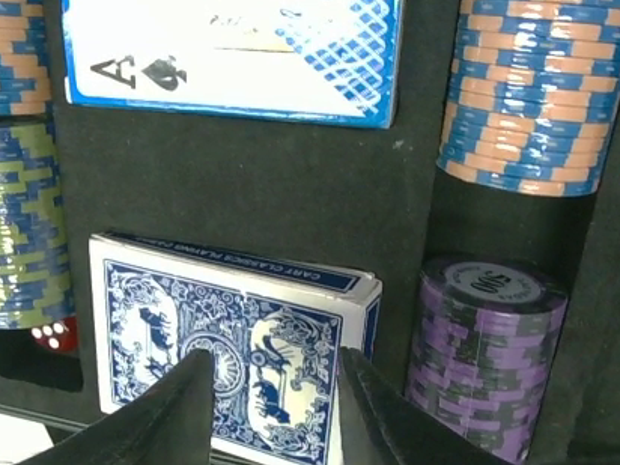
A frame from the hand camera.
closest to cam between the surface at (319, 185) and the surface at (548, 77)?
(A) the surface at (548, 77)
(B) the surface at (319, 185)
A
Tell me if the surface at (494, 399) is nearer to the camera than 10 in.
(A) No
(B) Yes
B
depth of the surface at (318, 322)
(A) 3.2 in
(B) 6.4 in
B
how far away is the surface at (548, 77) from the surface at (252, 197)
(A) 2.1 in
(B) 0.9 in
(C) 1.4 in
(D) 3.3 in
D
